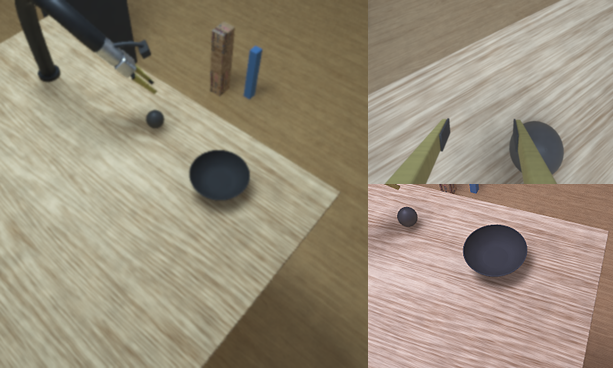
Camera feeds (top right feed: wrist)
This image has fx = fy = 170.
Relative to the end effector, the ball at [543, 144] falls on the right.
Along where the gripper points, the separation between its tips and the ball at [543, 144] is 3 cm.
